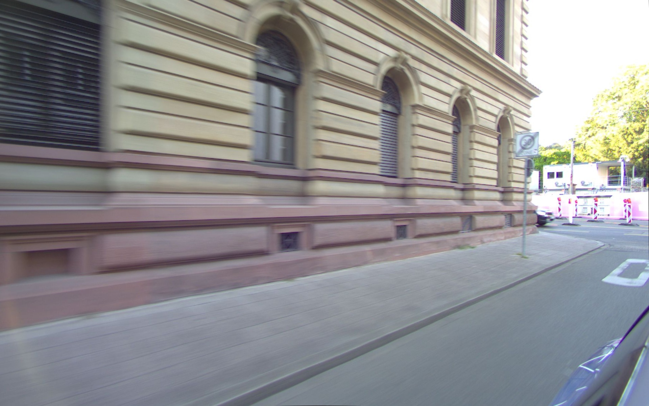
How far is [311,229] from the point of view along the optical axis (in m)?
6.12

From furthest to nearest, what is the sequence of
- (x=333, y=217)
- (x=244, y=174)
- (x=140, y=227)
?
(x=333, y=217), (x=244, y=174), (x=140, y=227)

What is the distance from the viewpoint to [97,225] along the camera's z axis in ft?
13.0

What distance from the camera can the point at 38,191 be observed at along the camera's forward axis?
3.94m

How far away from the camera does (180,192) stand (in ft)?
15.4

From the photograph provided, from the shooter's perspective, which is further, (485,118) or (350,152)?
(485,118)

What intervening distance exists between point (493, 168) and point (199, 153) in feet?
33.1

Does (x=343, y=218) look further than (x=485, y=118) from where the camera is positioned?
No

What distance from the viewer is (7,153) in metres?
3.74

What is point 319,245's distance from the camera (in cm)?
625

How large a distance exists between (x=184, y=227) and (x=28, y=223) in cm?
162

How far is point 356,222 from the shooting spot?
22.2ft

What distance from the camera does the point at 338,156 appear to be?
265 inches

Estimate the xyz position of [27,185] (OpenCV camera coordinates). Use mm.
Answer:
(-3377, -154, 3868)

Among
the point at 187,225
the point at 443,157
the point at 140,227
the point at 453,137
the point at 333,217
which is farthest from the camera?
the point at 453,137

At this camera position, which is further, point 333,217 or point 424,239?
point 424,239

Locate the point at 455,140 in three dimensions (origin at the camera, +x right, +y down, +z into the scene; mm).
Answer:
(4331, -1818, 10759)

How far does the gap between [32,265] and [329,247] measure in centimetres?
427

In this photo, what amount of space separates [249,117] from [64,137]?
247 cm

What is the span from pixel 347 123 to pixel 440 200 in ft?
12.7

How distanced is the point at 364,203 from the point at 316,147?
1.55m

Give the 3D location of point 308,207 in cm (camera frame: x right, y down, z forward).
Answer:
(-21, 14, 590)

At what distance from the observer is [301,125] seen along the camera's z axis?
6.57 meters
